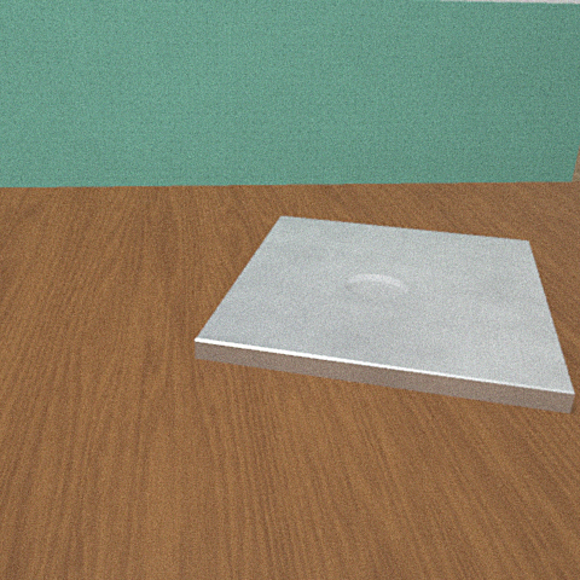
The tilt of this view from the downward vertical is 65°.
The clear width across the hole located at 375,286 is 28 millimetres.
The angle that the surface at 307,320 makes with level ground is 0°.
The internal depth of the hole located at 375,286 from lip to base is 3 millimetres.
